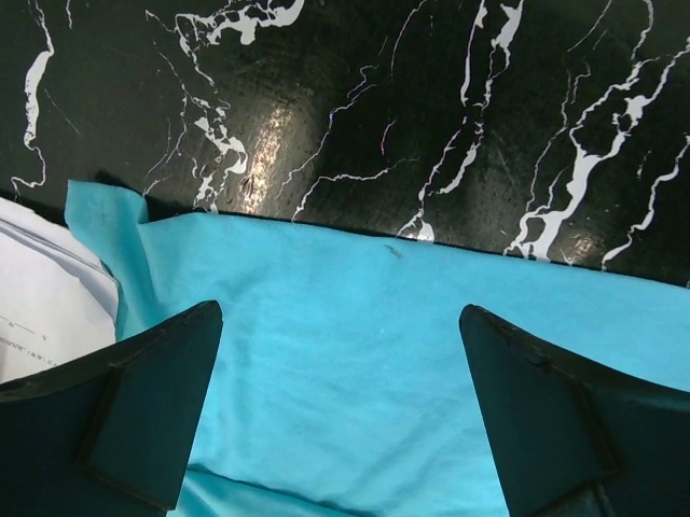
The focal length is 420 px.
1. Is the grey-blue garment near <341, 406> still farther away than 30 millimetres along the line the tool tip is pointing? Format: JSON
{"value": false}
